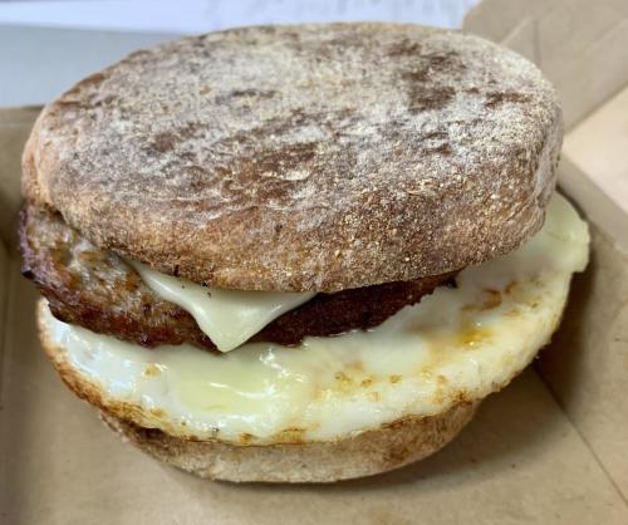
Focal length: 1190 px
Query: What depth would a depth sensor at the camera report for the sausage patty? (in metres)
Result: 0.220
